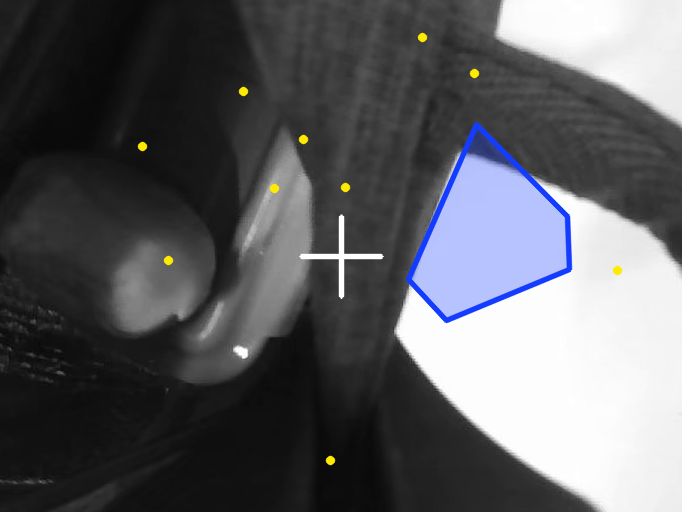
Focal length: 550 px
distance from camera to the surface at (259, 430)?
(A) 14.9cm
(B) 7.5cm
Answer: (B)
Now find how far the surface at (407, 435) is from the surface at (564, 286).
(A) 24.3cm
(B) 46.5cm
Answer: (A)
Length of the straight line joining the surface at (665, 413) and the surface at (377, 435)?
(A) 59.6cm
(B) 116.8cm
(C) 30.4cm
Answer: (C)
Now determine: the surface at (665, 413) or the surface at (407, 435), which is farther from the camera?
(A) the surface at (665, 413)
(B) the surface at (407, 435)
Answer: (A)
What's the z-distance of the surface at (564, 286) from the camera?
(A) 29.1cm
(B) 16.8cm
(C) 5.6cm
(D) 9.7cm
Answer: (A)
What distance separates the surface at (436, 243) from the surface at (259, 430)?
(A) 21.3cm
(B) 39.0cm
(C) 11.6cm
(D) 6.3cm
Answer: (A)
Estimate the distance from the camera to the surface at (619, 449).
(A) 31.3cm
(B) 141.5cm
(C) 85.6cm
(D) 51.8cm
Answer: (A)
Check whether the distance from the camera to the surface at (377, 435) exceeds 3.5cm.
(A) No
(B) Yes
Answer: (B)
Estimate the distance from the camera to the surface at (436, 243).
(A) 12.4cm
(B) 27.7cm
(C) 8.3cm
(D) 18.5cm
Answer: (B)
